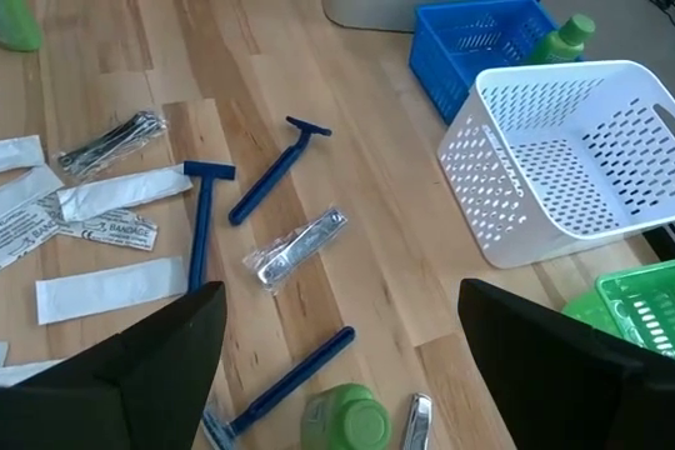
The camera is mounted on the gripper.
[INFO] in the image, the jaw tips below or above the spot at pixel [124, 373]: Above
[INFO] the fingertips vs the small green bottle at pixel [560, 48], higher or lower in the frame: Lower
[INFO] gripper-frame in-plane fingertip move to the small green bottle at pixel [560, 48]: Right by 21.1 centimetres, up by 7.8 centimetres
